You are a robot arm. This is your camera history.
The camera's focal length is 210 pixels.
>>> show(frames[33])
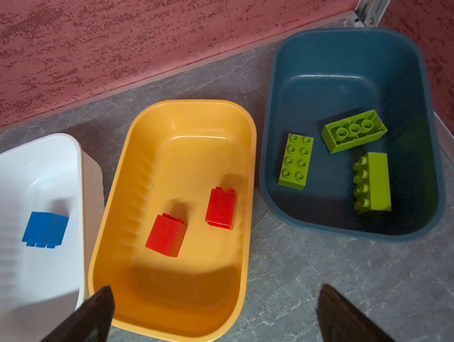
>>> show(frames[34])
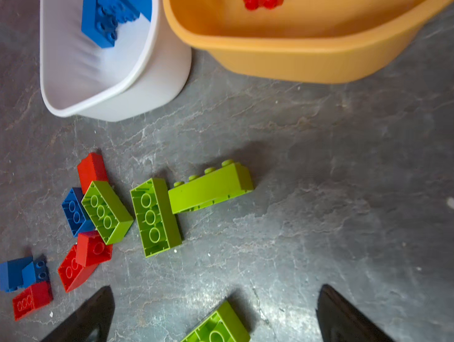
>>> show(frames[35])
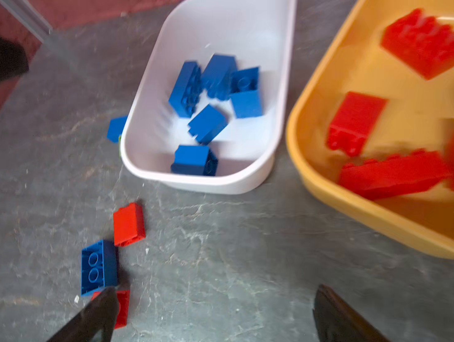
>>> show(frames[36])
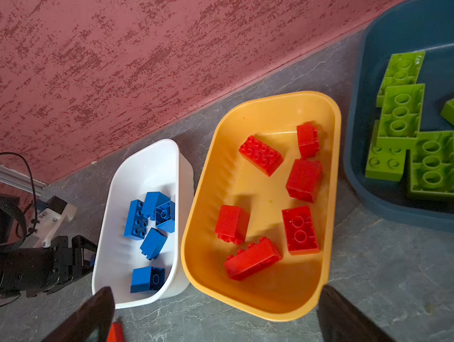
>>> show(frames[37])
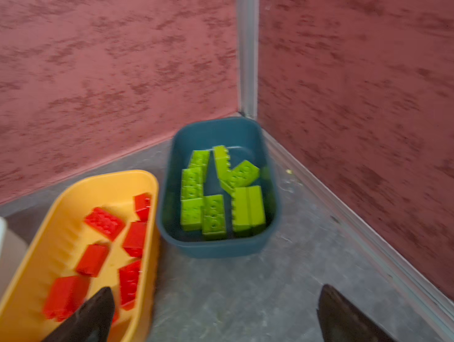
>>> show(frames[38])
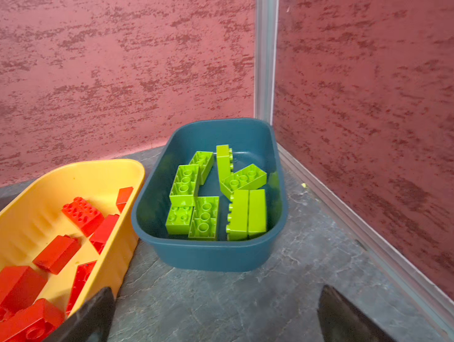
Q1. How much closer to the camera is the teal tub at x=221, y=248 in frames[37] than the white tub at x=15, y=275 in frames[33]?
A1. 4.3 cm

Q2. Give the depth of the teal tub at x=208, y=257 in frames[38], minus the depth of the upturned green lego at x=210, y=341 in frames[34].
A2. 3.4 cm

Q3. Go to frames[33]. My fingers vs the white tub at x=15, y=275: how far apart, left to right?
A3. 27.5 cm left

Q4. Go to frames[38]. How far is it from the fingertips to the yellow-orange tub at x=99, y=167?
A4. 28.7 cm

